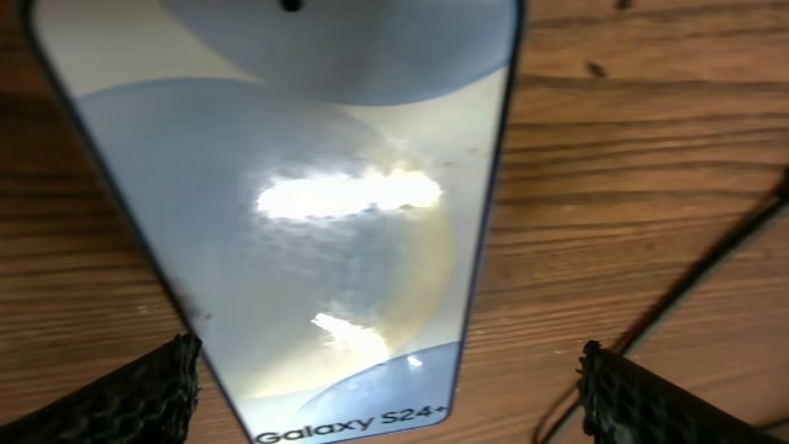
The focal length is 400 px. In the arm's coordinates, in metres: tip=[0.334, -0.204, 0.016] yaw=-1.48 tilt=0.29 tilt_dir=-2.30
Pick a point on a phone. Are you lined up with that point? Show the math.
Phone: at (289, 121)
Going straight down, the gripper lands at: (380, 311)
Offset right in the picture ≈ -0.016 m
Offset up in the picture ≈ 0.056 m
Picture right, in the arm's axes = (cos(yaw), sin(yaw)) = (cos(-1.48), sin(-1.48)) = (0.091, -0.996)
Picture up, in the arm's axes = (-sin(yaw), cos(yaw)) = (0.996, 0.091)
Move = offset right × picture right + offset up × picture up = -0.016 × (0.091, -0.996) + 0.056 × (0.996, 0.091) = (0.054, 0.021) m
New position = tip + move = (0.334, -0.204) + (0.054, 0.021) = (0.388, -0.183) m
Distance to move = √(0.054² + 0.021²) = 0.058 m
Lined up (within 0.02 m)? 0.058 ≥ 0.02, so no
